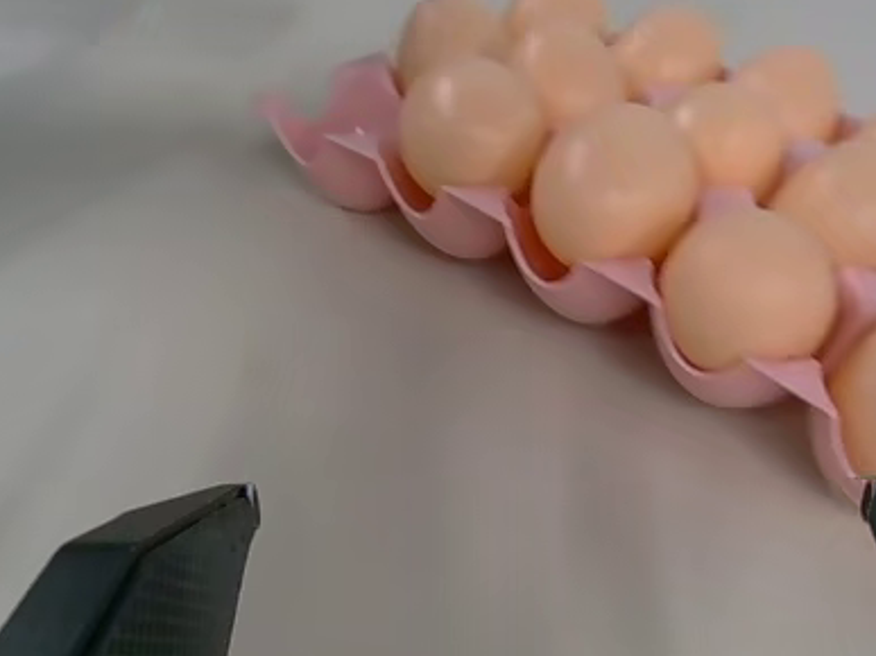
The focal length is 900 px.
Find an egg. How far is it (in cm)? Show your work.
Position in the image: (616, 177)
Opposite edges: (533, 188), (698, 176)
Size in pixels = sqrt((698 - 533)**2 + (188 - 176)**2) = 165 px
Real size ~ 4.1 cm
Depth = focal length * real size / size in pixels = 900 * 4.1 / 165 = 22.4 cm
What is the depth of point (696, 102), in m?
0.241
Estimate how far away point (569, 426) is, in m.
0.220
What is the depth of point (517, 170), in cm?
23.8
